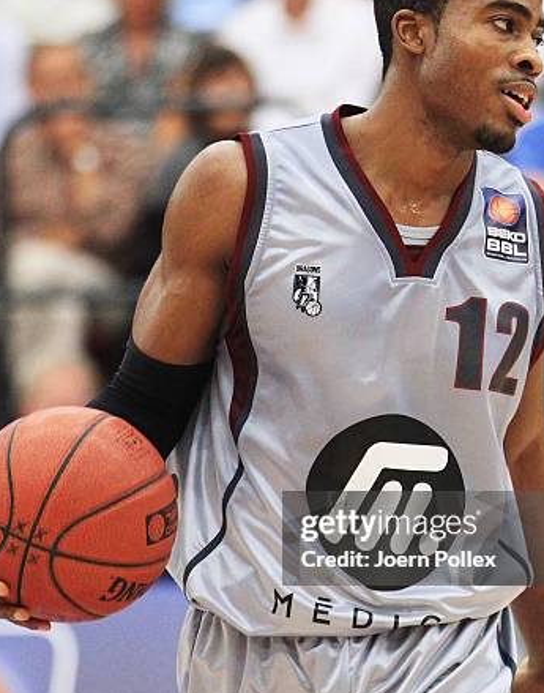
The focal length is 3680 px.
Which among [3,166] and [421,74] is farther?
[3,166]

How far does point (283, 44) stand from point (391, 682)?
9.25 m

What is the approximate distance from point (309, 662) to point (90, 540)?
18.8 inches

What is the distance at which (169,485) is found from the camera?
640cm

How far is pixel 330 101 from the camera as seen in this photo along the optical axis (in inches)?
582

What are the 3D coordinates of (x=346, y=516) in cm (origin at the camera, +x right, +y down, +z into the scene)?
(13, 30, 651)

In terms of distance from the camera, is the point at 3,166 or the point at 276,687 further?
the point at 3,166

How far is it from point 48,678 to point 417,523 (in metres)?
2.94

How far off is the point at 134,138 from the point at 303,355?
6916 mm

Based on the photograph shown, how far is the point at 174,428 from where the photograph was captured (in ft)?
22.5

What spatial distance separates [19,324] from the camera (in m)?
13.0

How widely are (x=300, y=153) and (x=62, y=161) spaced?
6777 mm

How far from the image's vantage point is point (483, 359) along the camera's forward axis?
21.6 ft

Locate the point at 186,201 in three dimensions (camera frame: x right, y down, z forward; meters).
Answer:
(-0.15, -0.26, 6.50)

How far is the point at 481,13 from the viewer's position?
6424 mm

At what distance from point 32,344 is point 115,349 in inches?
11.7

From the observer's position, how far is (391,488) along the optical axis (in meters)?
6.51

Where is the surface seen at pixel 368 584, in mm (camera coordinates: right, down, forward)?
(170, 420, 6484)

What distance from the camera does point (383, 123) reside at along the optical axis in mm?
6698

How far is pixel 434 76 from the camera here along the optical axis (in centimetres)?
651

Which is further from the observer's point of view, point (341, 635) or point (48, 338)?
point (48, 338)
